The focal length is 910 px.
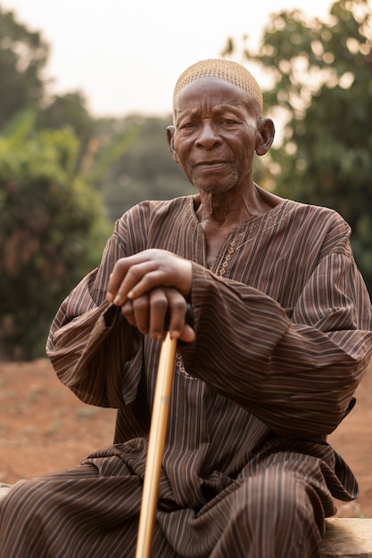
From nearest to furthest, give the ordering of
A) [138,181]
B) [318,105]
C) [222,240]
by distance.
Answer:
[222,240]
[318,105]
[138,181]

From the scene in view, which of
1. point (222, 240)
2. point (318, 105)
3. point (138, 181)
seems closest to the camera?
point (222, 240)

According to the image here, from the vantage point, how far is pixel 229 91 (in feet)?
9.25

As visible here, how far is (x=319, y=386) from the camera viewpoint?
251cm

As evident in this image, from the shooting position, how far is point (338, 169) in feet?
30.9

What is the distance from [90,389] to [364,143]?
284 inches

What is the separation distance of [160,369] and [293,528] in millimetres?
497

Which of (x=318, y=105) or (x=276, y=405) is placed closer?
(x=276, y=405)

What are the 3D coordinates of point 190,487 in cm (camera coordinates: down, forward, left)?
(59, 255, -1)

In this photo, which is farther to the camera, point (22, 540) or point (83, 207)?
point (83, 207)

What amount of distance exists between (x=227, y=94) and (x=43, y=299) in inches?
294

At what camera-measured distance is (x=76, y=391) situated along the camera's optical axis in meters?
2.71

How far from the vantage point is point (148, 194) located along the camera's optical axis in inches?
1435

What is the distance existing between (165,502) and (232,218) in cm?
95

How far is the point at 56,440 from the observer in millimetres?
6359

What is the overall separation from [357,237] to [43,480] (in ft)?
24.4

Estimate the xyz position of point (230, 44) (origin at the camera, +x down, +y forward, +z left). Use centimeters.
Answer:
(-240, 927, -46)

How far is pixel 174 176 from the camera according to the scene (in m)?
38.1

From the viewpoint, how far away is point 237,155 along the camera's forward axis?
283 centimetres

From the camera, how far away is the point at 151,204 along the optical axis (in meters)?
3.16

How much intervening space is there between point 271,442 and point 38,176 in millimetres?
7342

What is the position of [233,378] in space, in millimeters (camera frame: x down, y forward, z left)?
(269, 2447, -128)

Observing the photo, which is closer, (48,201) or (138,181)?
(48,201)
